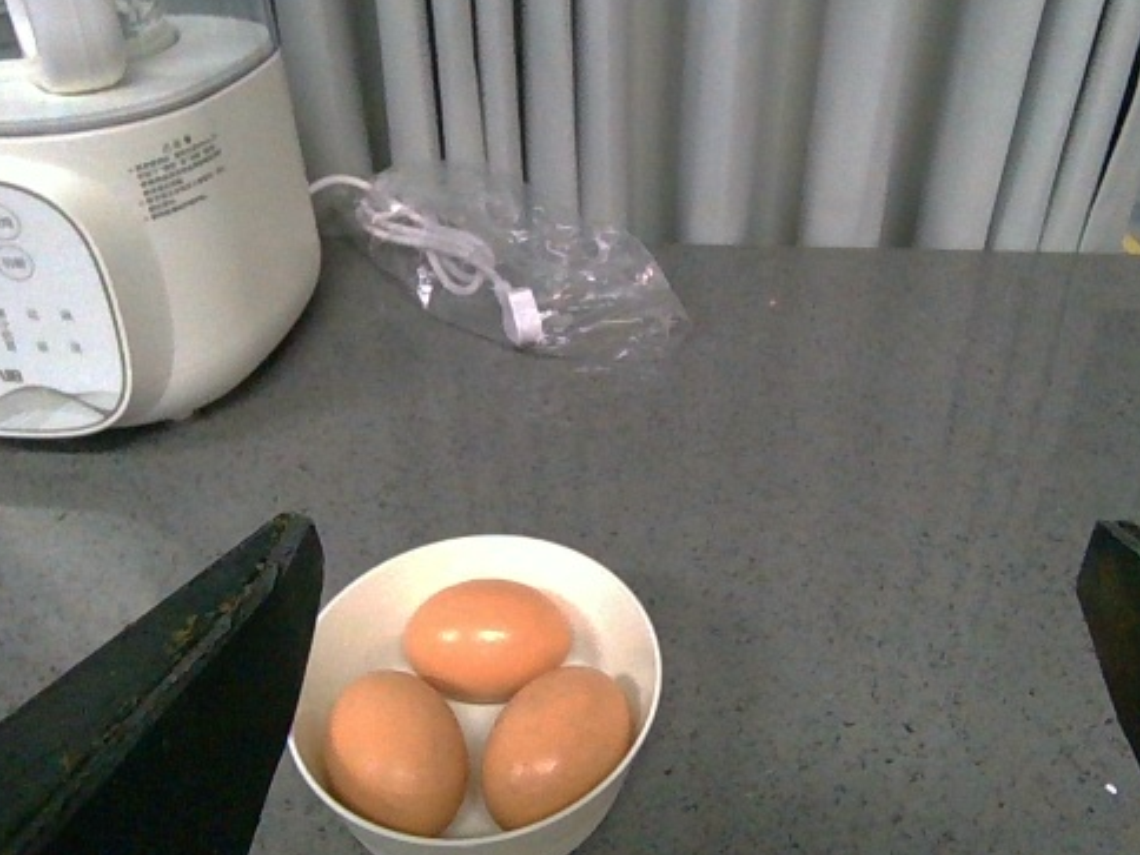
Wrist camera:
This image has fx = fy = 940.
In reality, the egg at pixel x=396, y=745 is 4.2 cm wide.
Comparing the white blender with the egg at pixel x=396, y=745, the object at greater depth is the white blender.
